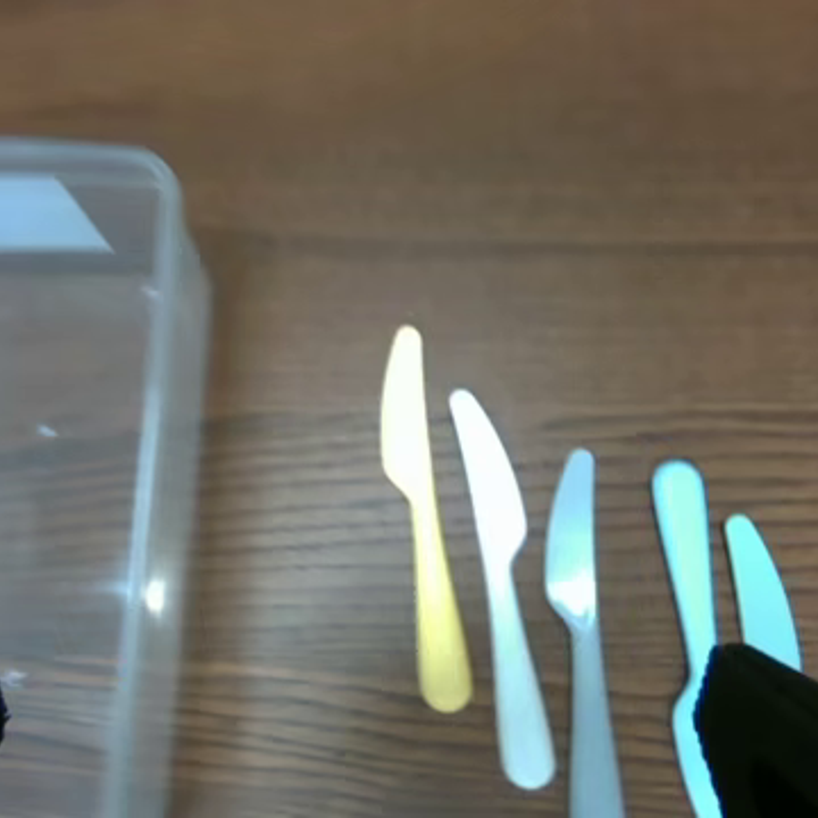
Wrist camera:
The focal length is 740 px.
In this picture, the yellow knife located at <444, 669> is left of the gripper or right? Right.
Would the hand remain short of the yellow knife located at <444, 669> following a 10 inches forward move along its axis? No.
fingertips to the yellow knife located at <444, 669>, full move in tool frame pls Right 1.8 inches, down 6.7 inches, forward 7.0 inches.
